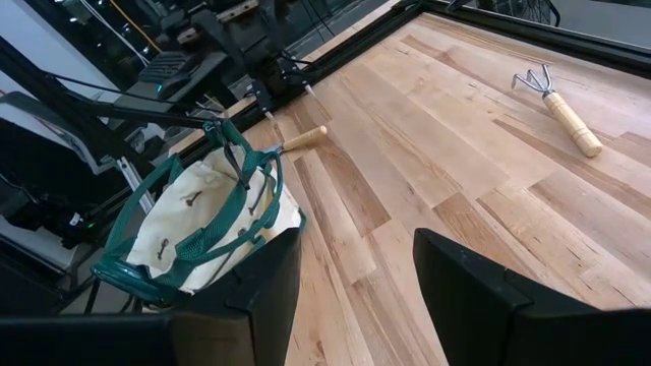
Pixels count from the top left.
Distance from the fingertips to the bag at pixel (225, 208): 24 cm.
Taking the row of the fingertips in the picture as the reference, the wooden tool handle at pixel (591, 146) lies above it.
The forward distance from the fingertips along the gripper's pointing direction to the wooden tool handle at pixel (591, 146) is 22 cm.
